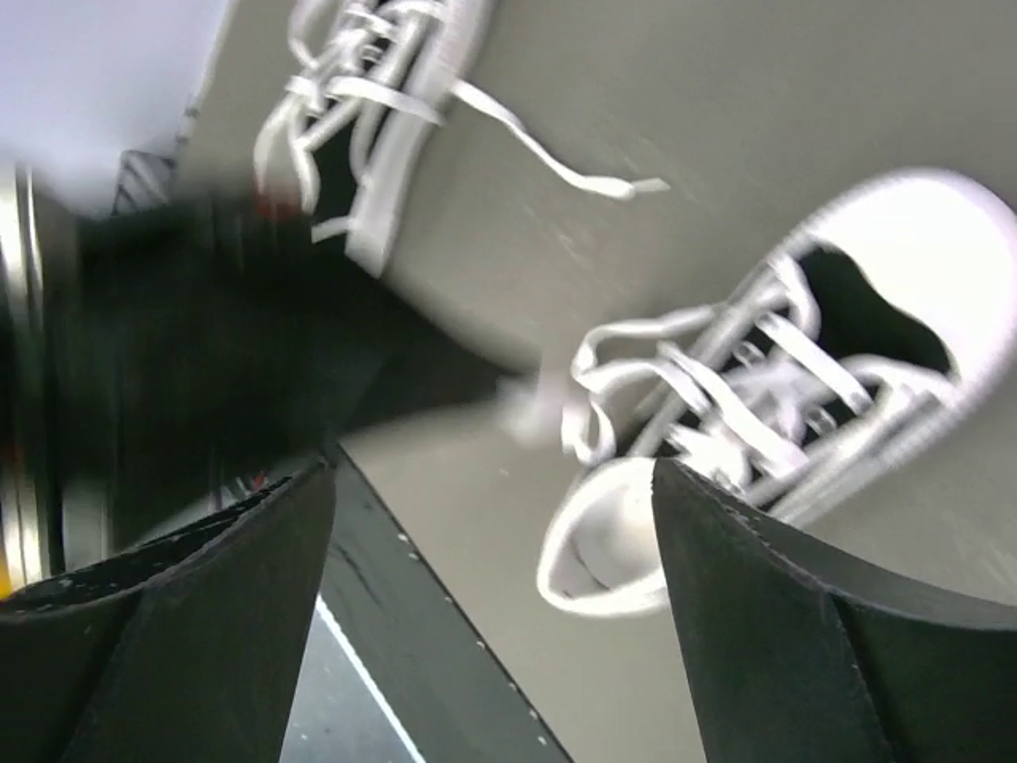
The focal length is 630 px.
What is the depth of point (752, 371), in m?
0.249
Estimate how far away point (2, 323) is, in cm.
10.5
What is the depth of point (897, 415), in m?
0.240
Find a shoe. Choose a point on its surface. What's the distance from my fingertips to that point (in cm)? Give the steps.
Where the fingertips would meet: pixel (492, 471), depth ≈ 14.9 cm
Shoe: pixel (870, 333), depth ≈ 24.3 cm
Forward = object depth − fingertip depth = 24.3 − 14.9 = 9.4 cm
Right of the fingertips ≈ 14.6 cm
Down from the fingertips ≈ -4.1 cm
Total distance = √(forward² + right² + down²) = √(9.4² + 14.6² + (-4.1)²) = 17.8 cm
